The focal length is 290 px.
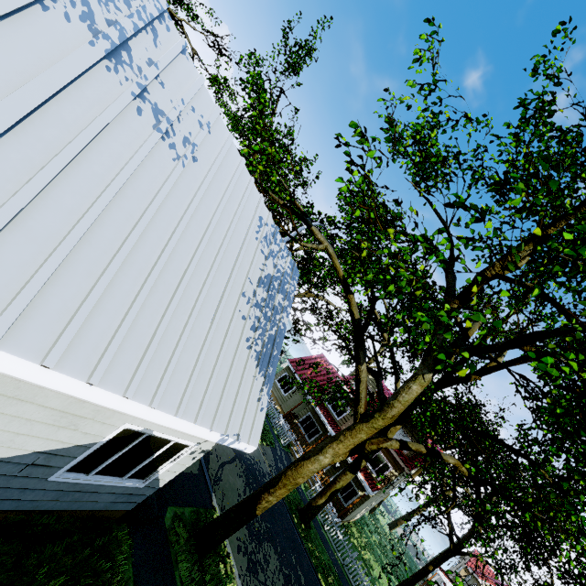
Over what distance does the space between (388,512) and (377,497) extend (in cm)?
3955

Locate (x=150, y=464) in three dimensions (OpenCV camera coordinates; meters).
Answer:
(-2.76, 3.33, 5.68)

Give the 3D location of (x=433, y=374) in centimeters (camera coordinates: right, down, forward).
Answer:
(386, 225, 804)

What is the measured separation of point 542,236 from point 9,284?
398 inches

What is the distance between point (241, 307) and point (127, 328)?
101 inches

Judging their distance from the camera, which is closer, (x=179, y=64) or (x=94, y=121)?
(x=94, y=121)

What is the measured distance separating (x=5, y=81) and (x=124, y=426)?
14.4ft

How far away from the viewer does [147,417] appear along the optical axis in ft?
12.9

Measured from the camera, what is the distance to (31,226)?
2.68m

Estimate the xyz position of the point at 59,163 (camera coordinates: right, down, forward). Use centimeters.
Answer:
(-228, -126, 285)

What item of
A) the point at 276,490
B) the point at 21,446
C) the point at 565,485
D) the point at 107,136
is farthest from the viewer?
the point at 276,490

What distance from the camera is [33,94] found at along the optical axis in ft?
8.75

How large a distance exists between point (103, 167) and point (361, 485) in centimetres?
2489

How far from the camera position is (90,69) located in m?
3.19

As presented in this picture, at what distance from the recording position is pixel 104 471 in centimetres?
508

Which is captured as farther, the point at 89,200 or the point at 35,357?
the point at 89,200

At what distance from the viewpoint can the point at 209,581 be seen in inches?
294

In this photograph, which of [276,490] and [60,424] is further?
[276,490]

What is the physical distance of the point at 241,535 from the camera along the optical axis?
400 inches

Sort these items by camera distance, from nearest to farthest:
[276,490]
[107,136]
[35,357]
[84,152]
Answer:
[35,357]
[84,152]
[107,136]
[276,490]

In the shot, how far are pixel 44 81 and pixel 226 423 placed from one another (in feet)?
17.2

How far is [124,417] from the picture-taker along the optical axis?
445 cm

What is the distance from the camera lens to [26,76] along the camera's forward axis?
8.72ft
